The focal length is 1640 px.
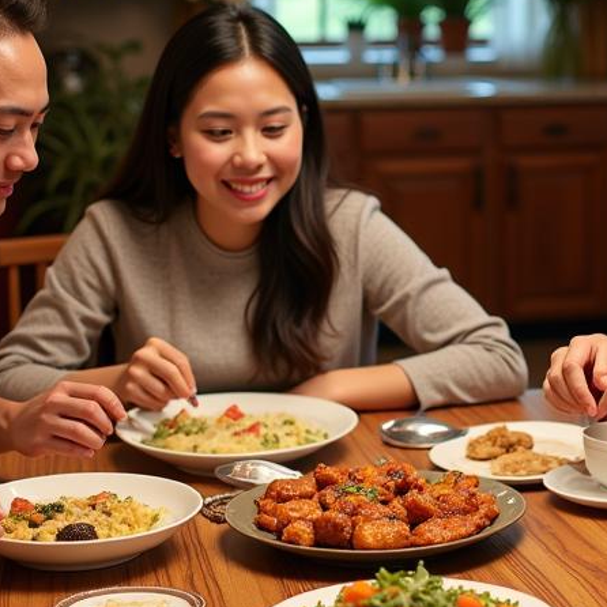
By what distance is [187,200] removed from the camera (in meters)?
2.87

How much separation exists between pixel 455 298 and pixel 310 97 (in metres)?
0.43

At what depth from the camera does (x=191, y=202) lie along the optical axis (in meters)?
2.87

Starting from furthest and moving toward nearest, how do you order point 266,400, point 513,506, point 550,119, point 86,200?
point 550,119 > point 86,200 > point 266,400 > point 513,506

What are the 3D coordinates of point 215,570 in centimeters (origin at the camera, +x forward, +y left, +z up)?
(183, 10, -30)

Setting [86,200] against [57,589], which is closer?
[57,589]

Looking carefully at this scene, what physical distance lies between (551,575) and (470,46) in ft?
19.1

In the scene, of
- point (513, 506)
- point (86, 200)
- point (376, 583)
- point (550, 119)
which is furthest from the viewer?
point (550, 119)

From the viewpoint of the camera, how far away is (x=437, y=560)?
1839 millimetres

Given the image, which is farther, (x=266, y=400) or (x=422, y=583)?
(x=266, y=400)

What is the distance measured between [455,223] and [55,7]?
189 centimetres

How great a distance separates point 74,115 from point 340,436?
362 cm

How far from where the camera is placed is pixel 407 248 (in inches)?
113

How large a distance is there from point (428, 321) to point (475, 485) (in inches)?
33.4

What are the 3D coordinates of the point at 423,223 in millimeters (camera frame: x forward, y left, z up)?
(6558, -482, 319)

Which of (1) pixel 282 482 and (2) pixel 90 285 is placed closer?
(1) pixel 282 482

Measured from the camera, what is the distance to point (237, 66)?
2.71m

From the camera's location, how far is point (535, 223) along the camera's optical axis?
6.65m

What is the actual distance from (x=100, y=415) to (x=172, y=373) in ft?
0.72

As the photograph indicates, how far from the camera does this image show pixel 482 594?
1.63 m

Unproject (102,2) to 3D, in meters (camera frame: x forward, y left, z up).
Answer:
(6.99, 0.84, 1.27)

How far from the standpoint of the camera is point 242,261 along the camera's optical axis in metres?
2.82

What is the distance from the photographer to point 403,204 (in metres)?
6.52
